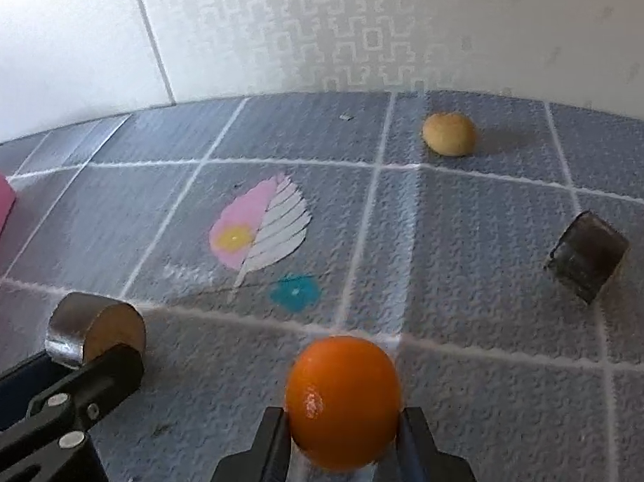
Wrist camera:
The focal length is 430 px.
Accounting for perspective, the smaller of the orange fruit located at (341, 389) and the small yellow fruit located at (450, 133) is the small yellow fruit.
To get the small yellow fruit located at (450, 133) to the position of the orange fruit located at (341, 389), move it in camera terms 2in to the left, 4in down and 4in back.
